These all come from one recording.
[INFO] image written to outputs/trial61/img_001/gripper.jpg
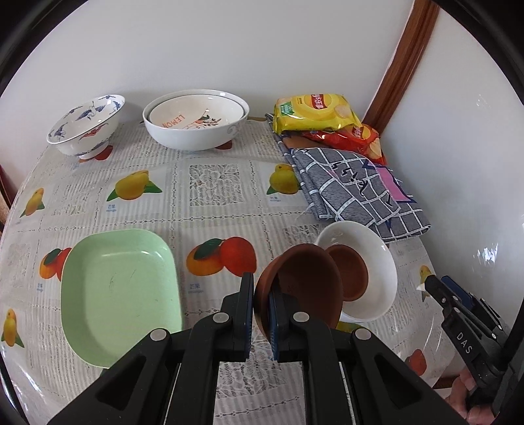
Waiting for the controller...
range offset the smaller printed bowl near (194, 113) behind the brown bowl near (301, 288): 0.236 metres
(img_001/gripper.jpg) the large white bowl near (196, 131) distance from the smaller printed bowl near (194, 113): 0.161 metres
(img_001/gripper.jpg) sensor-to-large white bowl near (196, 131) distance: 0.259 metres
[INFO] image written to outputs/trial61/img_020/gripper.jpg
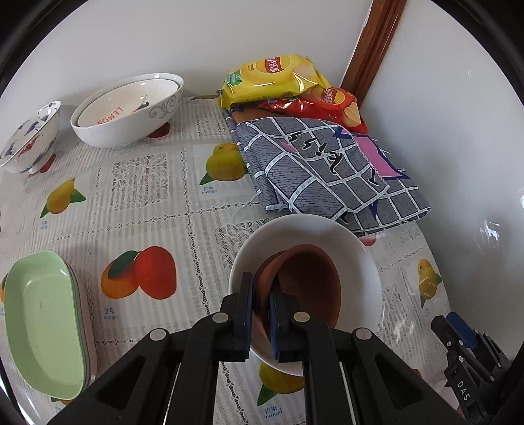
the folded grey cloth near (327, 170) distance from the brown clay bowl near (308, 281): 0.163 metres
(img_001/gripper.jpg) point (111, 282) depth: 0.175 metres
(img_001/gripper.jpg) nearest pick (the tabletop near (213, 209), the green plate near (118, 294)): the green plate
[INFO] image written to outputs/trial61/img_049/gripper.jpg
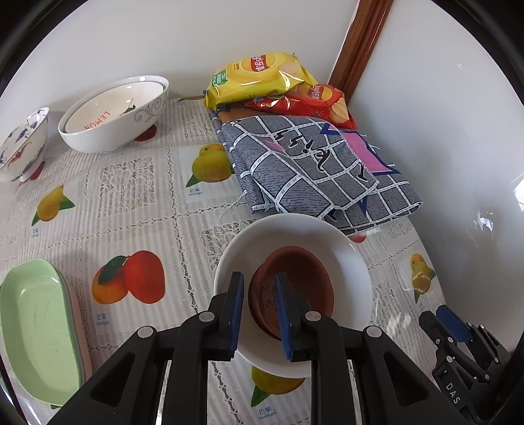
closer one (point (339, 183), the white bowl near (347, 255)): the white bowl near (347, 255)
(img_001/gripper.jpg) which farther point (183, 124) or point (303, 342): point (183, 124)
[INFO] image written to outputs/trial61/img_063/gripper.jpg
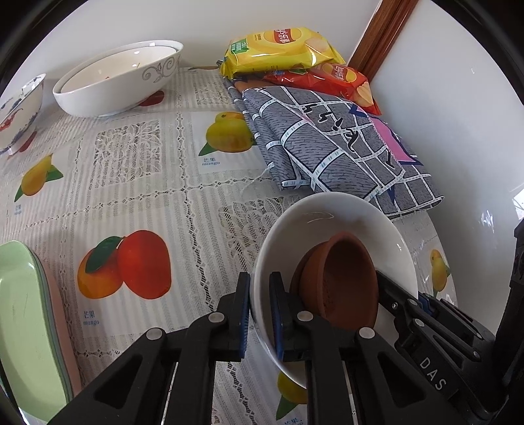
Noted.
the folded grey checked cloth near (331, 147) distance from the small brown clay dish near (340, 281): 0.103 metres
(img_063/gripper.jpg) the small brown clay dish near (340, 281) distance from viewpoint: 0.129 metres
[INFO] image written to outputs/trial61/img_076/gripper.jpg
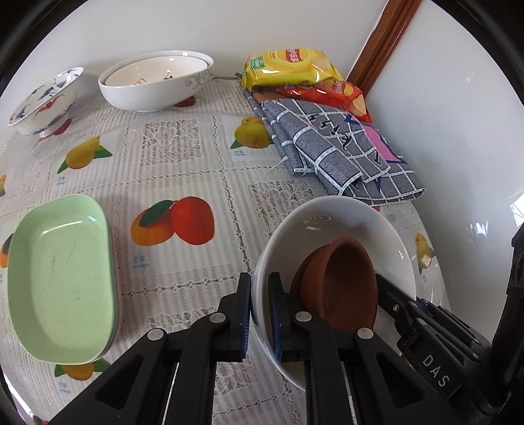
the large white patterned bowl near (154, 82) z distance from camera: 0.179 metres
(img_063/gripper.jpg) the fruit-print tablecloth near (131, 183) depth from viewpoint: 0.152 metres
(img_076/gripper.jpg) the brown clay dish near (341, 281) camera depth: 0.128 metres
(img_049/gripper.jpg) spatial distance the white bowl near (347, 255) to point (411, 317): 0.165 metres
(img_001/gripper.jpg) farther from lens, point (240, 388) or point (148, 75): point (148, 75)
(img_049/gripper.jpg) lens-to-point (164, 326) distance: 0.149 metres
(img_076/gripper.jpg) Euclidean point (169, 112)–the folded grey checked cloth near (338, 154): 0.252 metres
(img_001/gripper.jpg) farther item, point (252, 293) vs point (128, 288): point (128, 288)
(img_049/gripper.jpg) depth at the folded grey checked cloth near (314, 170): 0.236 metres
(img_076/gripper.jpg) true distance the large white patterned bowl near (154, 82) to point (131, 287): 0.239 metres
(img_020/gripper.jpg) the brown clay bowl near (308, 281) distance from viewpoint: 0.131 metres
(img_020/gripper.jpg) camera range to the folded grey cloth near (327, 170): 0.239 metres
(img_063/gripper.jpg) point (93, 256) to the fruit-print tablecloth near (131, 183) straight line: 0.073 metres
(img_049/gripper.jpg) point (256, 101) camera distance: 0.310 metres
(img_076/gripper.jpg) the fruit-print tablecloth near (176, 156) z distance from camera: 0.218 metres
